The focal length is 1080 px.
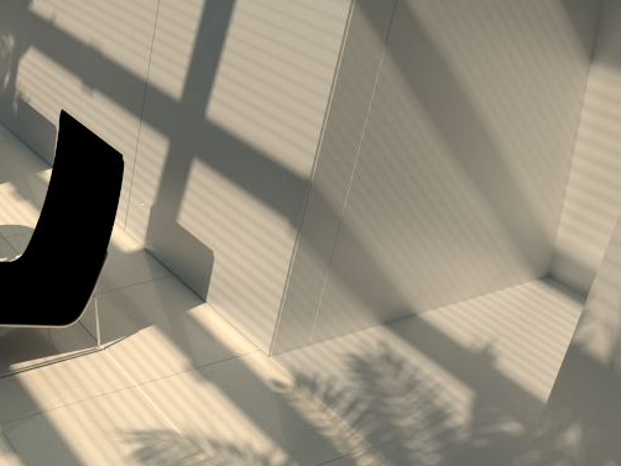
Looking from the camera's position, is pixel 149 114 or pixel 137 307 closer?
pixel 137 307

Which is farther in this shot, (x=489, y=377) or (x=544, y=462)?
(x=489, y=377)

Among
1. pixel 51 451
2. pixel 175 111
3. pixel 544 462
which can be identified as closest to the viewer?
pixel 544 462

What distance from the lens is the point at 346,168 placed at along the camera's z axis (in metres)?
6.11

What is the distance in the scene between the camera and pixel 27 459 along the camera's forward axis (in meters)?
5.30

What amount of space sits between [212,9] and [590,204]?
8.45 ft

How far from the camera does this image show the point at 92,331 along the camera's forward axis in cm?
651

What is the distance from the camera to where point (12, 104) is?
9.65 meters

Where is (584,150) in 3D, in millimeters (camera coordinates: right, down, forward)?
(1626, -460, 6962)

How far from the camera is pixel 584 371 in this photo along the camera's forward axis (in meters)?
4.44

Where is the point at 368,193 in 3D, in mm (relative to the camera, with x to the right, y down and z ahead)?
(312, -205, 6259)

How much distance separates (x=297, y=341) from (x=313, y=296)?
0.96 feet

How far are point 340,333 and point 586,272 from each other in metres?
1.66

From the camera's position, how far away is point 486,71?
6.40 m

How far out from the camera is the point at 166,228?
7.33m

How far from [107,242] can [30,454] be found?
1.33 meters

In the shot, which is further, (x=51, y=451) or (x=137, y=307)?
(x=137, y=307)

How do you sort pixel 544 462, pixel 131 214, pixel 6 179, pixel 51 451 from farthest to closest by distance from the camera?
pixel 6 179
pixel 131 214
pixel 51 451
pixel 544 462

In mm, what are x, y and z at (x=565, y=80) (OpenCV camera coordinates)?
(1452, -835, 6765)

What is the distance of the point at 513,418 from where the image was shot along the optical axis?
5823 mm

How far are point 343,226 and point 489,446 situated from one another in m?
1.50

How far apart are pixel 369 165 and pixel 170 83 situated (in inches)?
68.9

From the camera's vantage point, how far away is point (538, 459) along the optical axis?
461 centimetres
